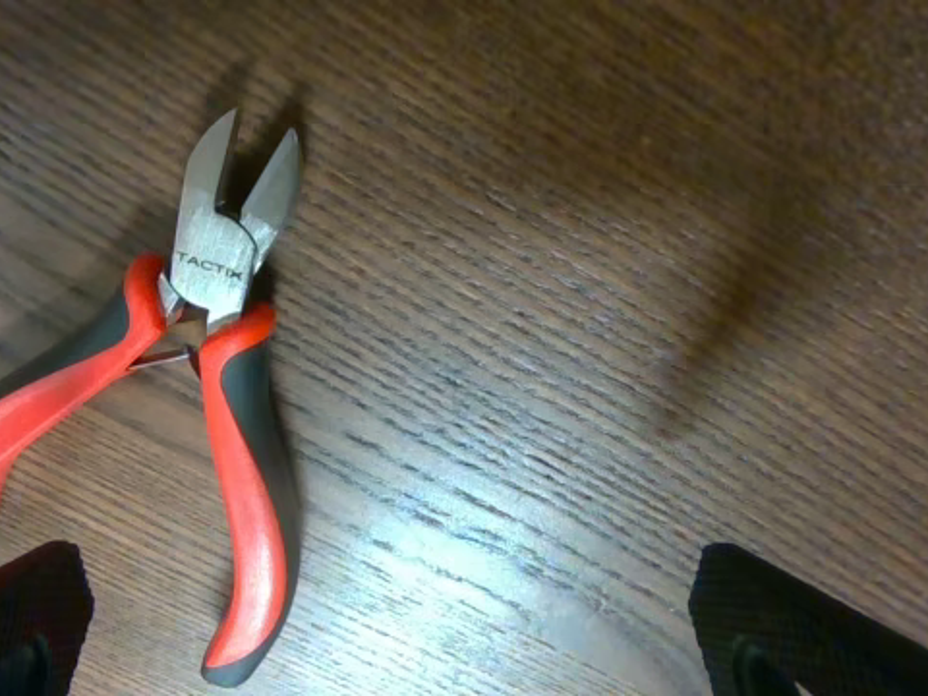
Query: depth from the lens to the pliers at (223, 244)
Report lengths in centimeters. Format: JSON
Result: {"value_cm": 9.4}
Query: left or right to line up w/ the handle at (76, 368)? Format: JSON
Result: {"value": "left"}
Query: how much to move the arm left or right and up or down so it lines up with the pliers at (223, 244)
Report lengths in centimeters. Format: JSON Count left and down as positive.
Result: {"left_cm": 2.5, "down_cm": -4.6}
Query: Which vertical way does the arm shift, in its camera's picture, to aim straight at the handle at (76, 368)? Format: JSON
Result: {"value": "up"}
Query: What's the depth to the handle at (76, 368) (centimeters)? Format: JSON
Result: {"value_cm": 10.2}
